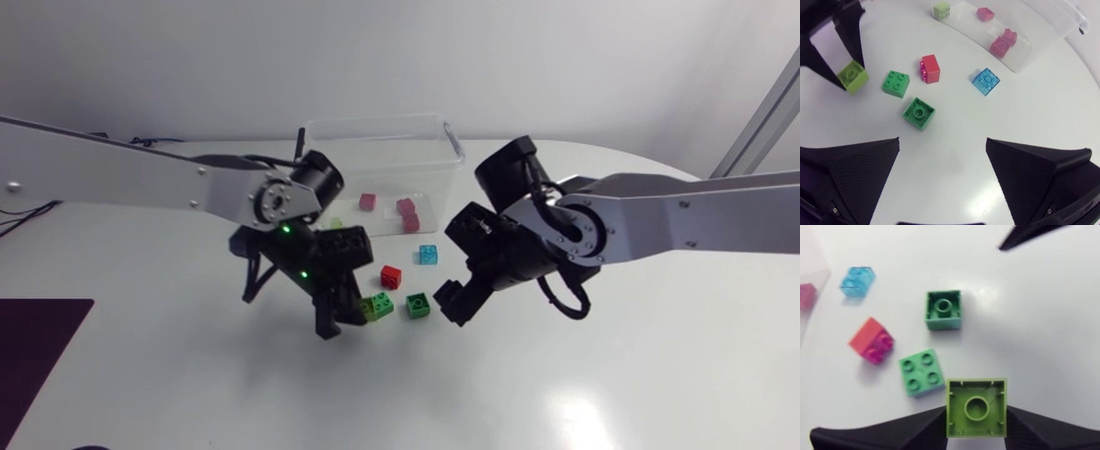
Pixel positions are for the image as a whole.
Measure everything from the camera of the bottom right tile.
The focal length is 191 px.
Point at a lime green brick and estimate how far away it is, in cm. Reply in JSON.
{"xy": [976, 407], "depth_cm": 9.6}
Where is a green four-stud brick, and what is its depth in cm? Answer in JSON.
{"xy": [922, 373], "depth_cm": 14.7}
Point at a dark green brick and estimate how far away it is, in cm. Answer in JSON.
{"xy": [942, 310], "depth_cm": 16.1}
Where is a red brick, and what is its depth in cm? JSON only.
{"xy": [871, 340], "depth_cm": 13.8}
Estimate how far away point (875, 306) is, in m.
0.181
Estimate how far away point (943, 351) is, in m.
0.173
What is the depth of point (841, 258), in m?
0.200
